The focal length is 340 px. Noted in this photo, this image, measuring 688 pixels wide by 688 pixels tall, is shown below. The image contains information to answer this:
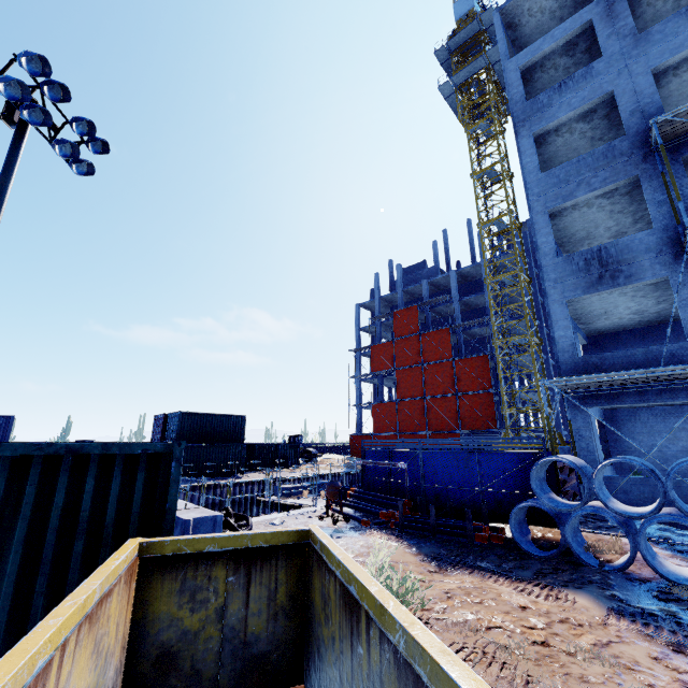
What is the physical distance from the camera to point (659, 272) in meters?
11.3

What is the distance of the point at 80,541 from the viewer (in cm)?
380

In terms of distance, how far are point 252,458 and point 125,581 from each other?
105 feet

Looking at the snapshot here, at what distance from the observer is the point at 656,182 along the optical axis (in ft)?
38.9

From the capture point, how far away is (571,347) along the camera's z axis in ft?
41.2

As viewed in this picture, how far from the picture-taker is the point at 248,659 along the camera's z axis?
3.39 m

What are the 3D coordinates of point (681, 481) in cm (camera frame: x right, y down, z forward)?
(983, 400, 1003)

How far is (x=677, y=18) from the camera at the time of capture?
1241 centimetres

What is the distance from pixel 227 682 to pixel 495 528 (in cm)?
806

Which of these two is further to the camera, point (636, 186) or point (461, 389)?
point (461, 389)

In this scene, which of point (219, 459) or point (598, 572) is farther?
point (219, 459)

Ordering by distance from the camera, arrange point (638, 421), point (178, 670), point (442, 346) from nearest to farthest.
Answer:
point (178, 670)
point (638, 421)
point (442, 346)

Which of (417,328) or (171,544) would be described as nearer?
(171,544)

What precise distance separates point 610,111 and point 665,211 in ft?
21.2

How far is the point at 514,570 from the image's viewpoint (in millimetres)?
7617

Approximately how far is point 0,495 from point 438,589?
6.80 metres

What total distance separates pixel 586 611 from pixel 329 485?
7.72 m

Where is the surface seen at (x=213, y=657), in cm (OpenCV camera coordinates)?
(-126, 302, 331)

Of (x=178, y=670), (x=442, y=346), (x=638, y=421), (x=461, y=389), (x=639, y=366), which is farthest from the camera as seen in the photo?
(x=442, y=346)

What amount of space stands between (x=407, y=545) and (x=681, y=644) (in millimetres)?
5323

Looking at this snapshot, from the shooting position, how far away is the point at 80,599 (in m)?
2.04

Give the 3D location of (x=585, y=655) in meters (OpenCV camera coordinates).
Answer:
(3.10, 4.00, 4.42)

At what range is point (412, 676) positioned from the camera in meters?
1.61
